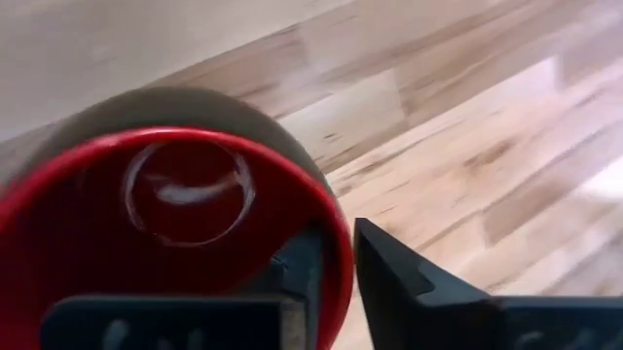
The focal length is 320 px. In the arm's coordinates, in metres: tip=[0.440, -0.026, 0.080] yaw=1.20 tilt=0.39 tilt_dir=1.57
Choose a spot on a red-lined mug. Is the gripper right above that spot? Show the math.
Red-lined mug: at (175, 210)
Going straight down, the gripper lands at: (276, 180)
Gap right in the picture ~ -0.058 m
Gap up in the picture ~ -0.011 m
Picture right, in the arm's axes = (cos(yaw), sin(yaw)) = (cos(1.20), sin(1.20)) = (0.362, 0.932)
Picture up, in the arm's axes = (-sin(yaw), cos(yaw)) = (-0.932, 0.362)
Move = gap right * picture right + gap up * picture up = -0.058 * (0.362, 0.932) + (-0.011) * (-0.932, 0.362) = (-0.011, -0.058) m
Goal = tip + move = (0.440, -0.026) + (-0.011, -0.058) = (0.429, -0.084) m
Length of the move = sqrt((-0.011)**2 + (-0.058)**2) = 0.059 m
Lined up (within 0.02 m)? 0.059 >= 0.02, so no
